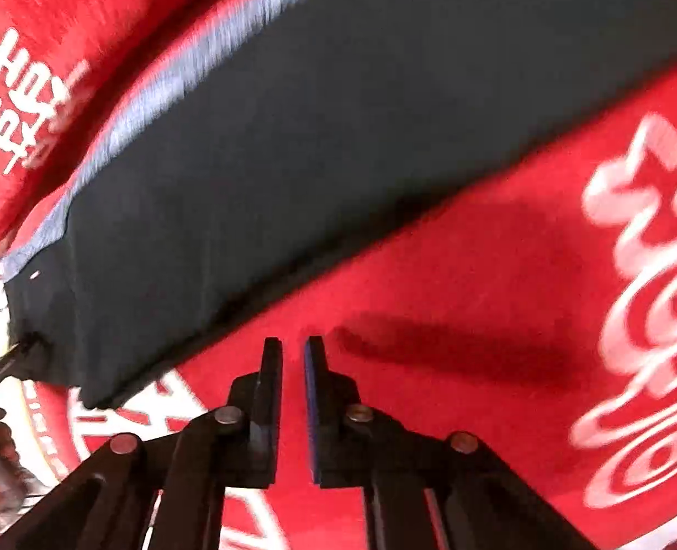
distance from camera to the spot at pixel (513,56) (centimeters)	11
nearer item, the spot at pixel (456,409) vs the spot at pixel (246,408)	spot at pixel (246,408)
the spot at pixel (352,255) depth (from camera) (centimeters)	14
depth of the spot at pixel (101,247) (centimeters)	21
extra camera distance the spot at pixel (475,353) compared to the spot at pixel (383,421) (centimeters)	4
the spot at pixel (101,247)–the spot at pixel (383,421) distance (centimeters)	24
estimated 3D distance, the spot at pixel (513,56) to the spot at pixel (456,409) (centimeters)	15
